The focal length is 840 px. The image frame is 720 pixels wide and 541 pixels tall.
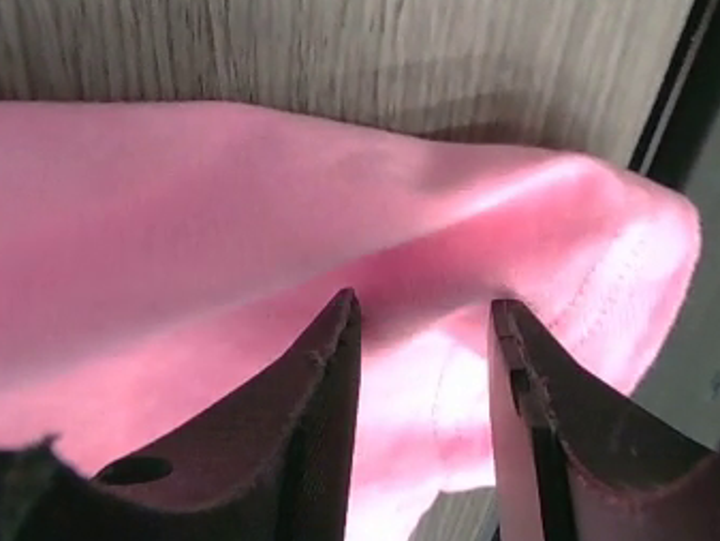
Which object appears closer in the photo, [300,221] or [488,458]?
[300,221]

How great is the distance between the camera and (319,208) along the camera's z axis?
0.464 ft

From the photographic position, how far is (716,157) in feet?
0.612

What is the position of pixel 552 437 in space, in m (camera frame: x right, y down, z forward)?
(0.019, 0.017, 0.084)

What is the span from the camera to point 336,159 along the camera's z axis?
0.459ft

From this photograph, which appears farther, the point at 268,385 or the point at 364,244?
the point at 364,244

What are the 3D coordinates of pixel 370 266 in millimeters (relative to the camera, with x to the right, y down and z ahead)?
(2, -1, 157)

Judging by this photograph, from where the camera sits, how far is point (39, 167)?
0.122 m

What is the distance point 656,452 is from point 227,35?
8.3 cm

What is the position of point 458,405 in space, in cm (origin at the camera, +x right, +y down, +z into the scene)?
(2.3, 3.1, 19.6)

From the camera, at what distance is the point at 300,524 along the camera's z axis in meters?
0.080

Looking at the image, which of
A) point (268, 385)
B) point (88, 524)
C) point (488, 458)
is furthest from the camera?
point (488, 458)

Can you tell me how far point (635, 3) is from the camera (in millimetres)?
145

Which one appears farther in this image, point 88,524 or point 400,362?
point 400,362

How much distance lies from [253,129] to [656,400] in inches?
7.57

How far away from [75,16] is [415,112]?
5.8 centimetres

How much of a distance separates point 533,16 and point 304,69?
41mm

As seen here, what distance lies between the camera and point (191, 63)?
0.124 metres

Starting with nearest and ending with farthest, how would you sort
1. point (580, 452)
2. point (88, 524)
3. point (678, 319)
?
1. point (88, 524)
2. point (580, 452)
3. point (678, 319)

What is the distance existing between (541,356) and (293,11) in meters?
0.061

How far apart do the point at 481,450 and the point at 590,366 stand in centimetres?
4.2

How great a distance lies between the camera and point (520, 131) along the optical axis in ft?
0.523

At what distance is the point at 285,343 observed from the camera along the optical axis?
0.544ft
